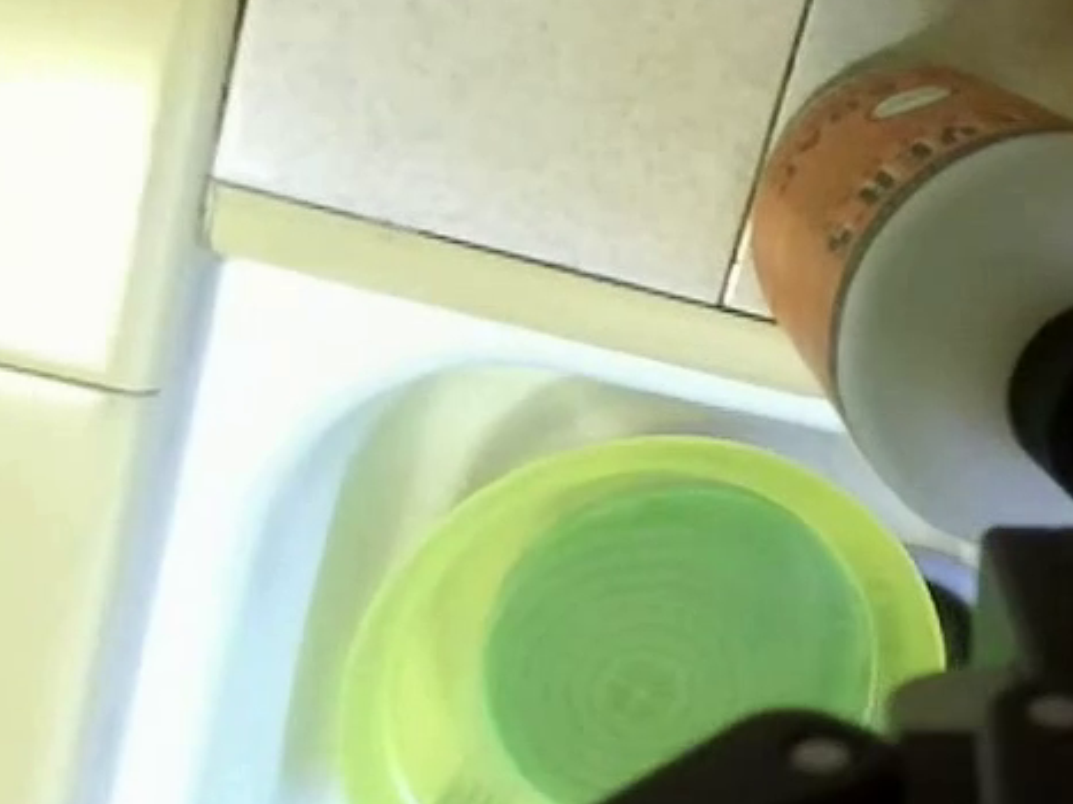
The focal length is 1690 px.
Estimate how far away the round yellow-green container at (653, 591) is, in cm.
50.1
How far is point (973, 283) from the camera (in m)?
0.246
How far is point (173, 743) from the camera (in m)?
0.402
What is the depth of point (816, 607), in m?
0.527
